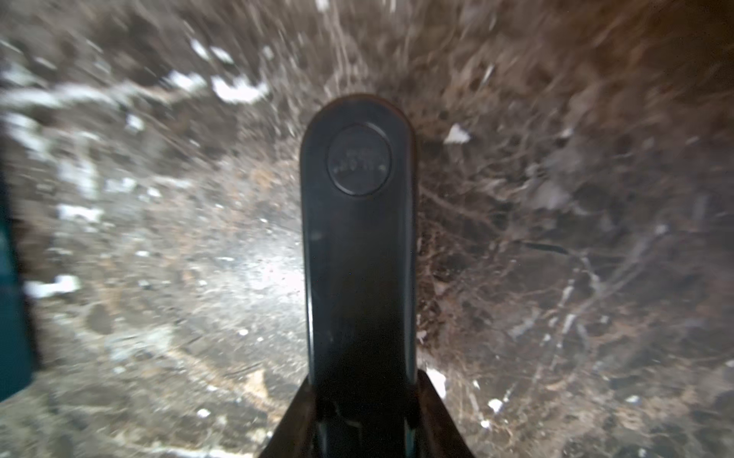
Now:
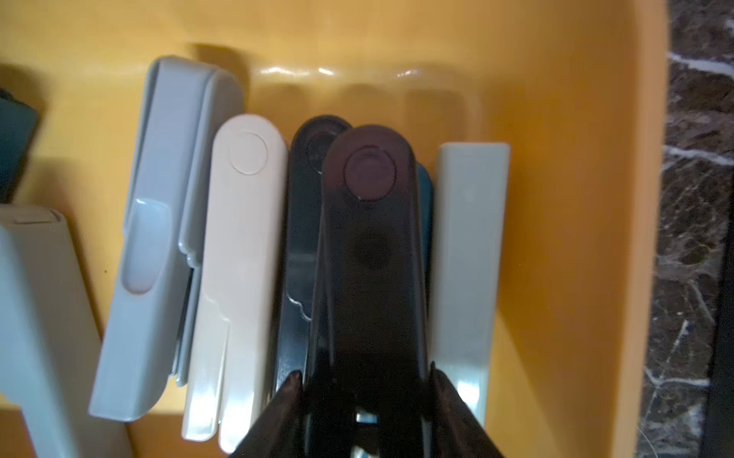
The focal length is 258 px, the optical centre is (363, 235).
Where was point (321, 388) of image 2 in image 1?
moved
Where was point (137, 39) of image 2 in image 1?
out of view
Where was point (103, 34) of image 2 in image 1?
out of view
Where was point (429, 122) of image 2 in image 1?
out of view
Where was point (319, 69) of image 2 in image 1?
out of view
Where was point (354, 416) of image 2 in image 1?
moved
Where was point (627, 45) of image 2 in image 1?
out of view
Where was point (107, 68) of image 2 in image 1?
out of view
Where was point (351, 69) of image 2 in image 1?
out of view
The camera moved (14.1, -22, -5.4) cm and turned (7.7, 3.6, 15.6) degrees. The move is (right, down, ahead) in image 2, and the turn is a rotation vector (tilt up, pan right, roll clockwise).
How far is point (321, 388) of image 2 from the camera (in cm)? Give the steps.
Same point in image 1: it moved, so can't triangulate
Depth by eye ≈ 7.8 cm
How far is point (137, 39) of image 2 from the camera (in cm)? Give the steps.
Same point in image 1: out of view, so can't triangulate
Depth by eye ≈ 11.3 cm
